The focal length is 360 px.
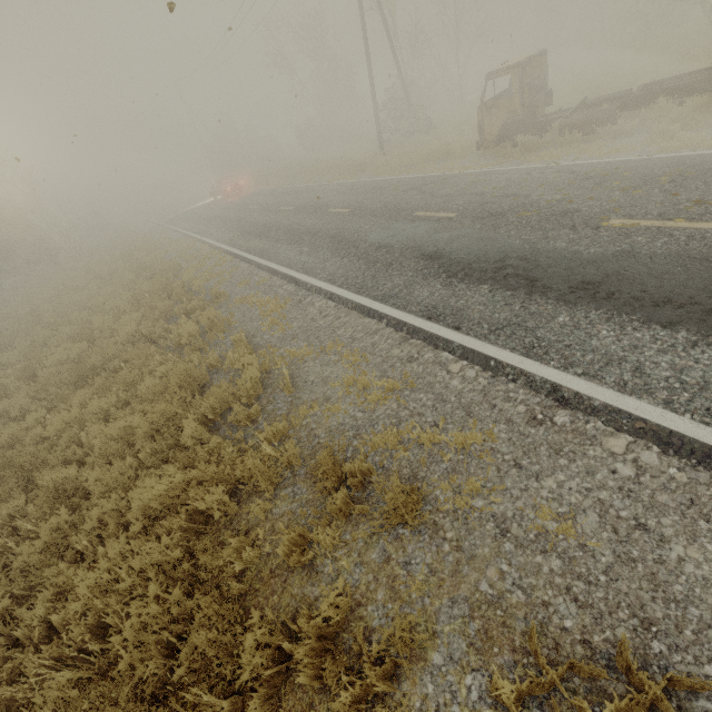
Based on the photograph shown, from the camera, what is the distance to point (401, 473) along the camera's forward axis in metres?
3.88

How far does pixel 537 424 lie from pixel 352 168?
20.9m

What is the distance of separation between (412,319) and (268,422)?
2818 millimetres

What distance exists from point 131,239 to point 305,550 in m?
28.5

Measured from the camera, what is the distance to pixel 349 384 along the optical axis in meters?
5.36

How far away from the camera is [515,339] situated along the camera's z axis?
4.70 m

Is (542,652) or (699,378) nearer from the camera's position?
(542,652)

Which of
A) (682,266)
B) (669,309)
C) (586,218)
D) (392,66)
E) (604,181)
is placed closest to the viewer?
(669,309)

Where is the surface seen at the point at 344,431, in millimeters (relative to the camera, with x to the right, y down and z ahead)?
(-153, 983, 4660)

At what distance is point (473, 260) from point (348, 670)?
6176mm

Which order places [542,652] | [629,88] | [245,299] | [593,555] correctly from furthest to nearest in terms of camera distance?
[629,88] > [245,299] > [593,555] > [542,652]

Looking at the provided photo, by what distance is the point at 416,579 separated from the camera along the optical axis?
293cm

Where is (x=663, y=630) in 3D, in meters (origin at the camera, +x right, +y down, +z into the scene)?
(2.00, 1.79, 2.32)

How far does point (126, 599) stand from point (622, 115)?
16.7 metres

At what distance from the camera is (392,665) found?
8.51ft

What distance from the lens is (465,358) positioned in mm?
4902

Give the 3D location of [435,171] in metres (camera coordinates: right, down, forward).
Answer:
(3.19, -7.37, 14.26)

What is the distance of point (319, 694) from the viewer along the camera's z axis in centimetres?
270

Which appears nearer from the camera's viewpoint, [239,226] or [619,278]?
[619,278]

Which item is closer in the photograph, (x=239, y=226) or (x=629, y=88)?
(x=629, y=88)

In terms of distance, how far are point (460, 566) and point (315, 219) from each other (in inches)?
496

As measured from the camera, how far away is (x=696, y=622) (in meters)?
2.30

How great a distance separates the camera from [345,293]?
7.62 m
